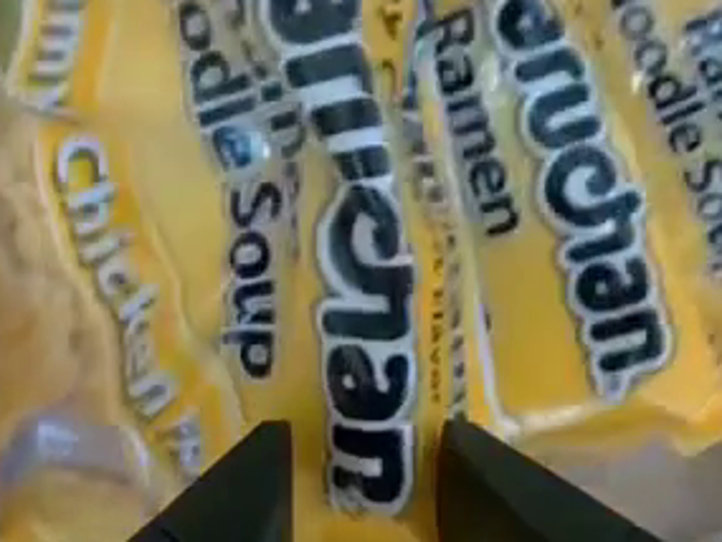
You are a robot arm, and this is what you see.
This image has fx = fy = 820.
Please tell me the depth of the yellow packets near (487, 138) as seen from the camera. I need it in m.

Depth: 0.127 meters.

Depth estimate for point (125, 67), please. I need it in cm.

It's 11.5 centimeters away.

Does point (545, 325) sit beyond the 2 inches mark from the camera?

Yes

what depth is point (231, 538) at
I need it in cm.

Depth: 6.9 centimeters.

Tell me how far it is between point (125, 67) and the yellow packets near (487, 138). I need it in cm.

That's roughly 5.4 centimeters.

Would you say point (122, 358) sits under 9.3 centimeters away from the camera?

No

